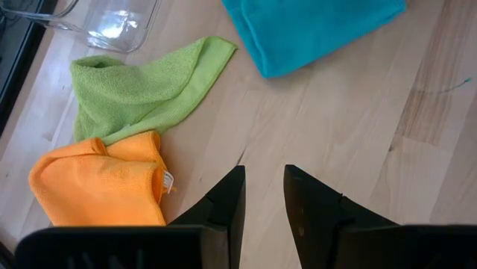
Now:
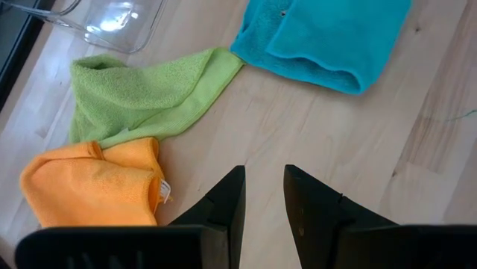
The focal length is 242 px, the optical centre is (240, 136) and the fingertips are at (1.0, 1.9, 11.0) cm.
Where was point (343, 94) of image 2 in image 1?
[336, 74]
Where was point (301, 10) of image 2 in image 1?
out of view
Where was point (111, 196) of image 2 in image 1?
[116, 190]
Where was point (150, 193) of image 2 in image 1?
[154, 185]
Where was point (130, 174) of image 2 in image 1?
[133, 167]
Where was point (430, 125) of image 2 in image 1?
[424, 98]
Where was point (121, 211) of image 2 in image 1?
[126, 204]
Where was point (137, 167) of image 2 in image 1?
[140, 160]
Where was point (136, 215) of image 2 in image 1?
[141, 206]
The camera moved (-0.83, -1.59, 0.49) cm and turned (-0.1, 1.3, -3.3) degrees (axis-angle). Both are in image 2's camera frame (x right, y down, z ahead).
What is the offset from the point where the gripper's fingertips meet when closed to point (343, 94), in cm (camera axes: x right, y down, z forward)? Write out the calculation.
In image 1: (336, 74)
Lens distortion: small
With the camera's turn undone = (336, 74) rotated by (0.1, -1.3, 3.3) degrees = (333, 80)
Shift in y = 80 − 94 = -14 px
Pixels from centre = 80 − 136 = -56 px
Depth = (focal length × move down − pixels from centre × move ahead) / shift = (242 × (-1.59) − (-56) × 0.49) / (-14) = (-384.78 − (-27.44)) / (-14) = -357.34 / (-14) = 25.5 cm
Right of the camera = (x − centre x) × depth / focal length = (343 − 240) × 25.5 / 242 = 10.9 cm
Down from the camera = (y − centre y) × depth / focal length = (94 − 136) × 25.5 / 242 = -4.4 cm
From the fingertips = (right, down, depth) − fingertips = (10.9, -4.4, 25.5) − (1.0, 1.9, 11.0) = (9.9, -6.3, 14.5) cm
Would closing now pinch that exact spot? no
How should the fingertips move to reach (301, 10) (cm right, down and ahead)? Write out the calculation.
In image 1: out of view, so can't triangulate
Depth by eye ≈ 26.7 cm
Right of the camera = (x − centre x) × depth / focal length = (301 − 240) × 26.7 / 242 = 6.7 cm
Down from the camera = (y − centre y) × depth / focal length = (10 − 136) × 26.7 / 242 = -13.9 cm
From the fingertips = (right, down, depth) − fingertips = (6.7, -13.9, 26.7) − (1.0, 1.9, 11.0) = (5.7, -15.8, 15.7) cm
Would closing now pinch that exact spot? no
